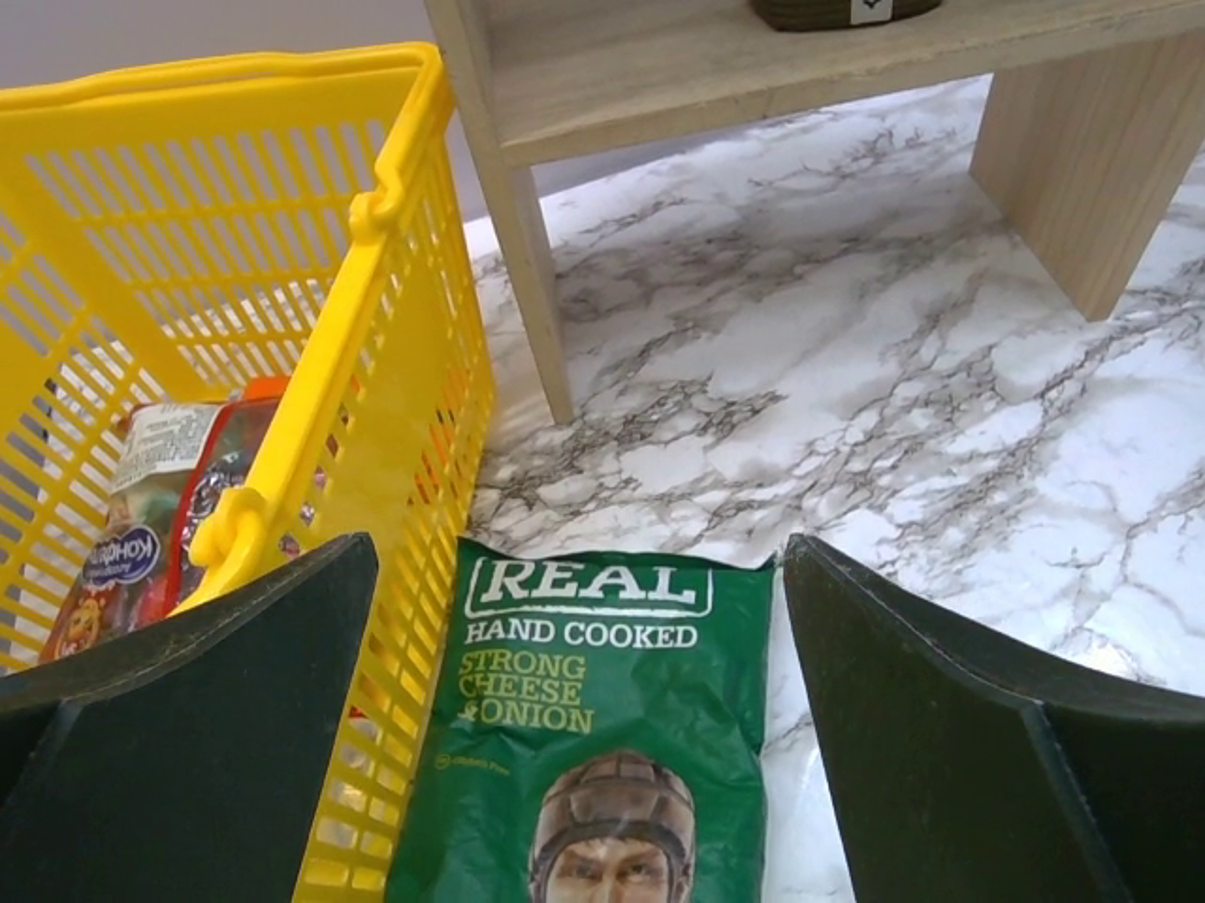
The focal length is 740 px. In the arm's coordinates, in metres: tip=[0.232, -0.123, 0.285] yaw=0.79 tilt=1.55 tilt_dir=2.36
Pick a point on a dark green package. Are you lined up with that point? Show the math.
Dark green package: at (592, 770)
Where the gripper would land if it went straight down: (663, 814)
Error right in the image ≈ -0.032 m
Error up in the image ≈ 0.023 m
Image right, in the arm's axes = (cos(yaw), sin(yaw)) = (cos(0.79), sin(0.79)) = (0.704, 0.710)
Image up, in the arm's axes = (-sin(yaw), cos(yaw)) = (-0.710, 0.704)
Move = error right × image right + error up × image up = -0.032 × (0.704, 0.710) + 0.023 × (-0.710, 0.704) = (-0.039, -0.007) m
Goal = tip + move = (0.232, -0.123) + (-0.039, -0.007) = (0.193, -0.130) m
Length of the move = √((-0.039)² + (-0.007)²) = 0.040 m
Lined up (within 0.02 m)? 0.040 ≥ 0.02, so no
